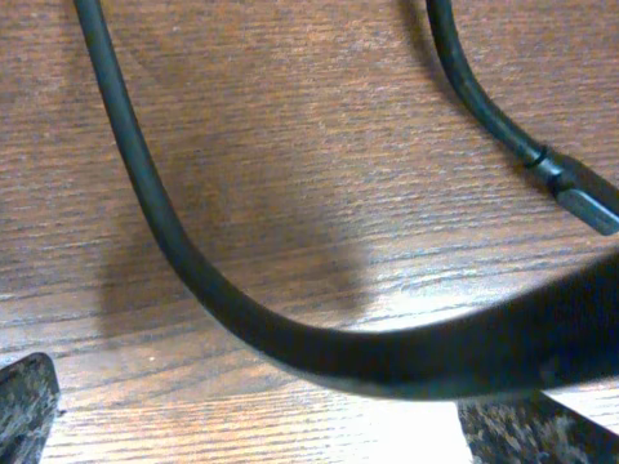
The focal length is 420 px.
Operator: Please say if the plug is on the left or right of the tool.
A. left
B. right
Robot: B.
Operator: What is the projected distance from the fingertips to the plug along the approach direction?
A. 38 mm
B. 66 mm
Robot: A.
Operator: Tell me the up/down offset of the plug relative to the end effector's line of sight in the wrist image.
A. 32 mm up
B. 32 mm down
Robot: A.
